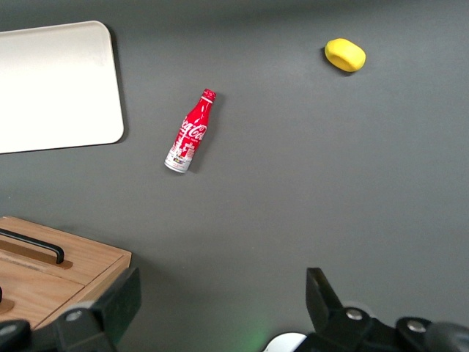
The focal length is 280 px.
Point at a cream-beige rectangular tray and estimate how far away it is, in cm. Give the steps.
Location: (61, 102)
Opposite edges: (51, 26), (62, 146)
Span in the image = √((62 - 51)² + (146 - 26)²) = 121 px
Real span ≈ 27.1 cm
Depth = focal length × real span / span in the image = 280 × 27.1 / 121 = 62.7 cm
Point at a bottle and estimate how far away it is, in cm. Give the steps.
Location: (193, 130)
Opposite edges: (173, 170), (210, 91)
Span in the image = √((210 - 173)² + (170 - 91)²) = 87 px
Real span ≈ 18.6 cm
Depth = focal length × real span / span in the image = 280 × 18.6 / 87 = 59.9 cm
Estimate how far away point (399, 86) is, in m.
0.616
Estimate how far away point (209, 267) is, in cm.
69.0
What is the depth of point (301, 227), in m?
0.666
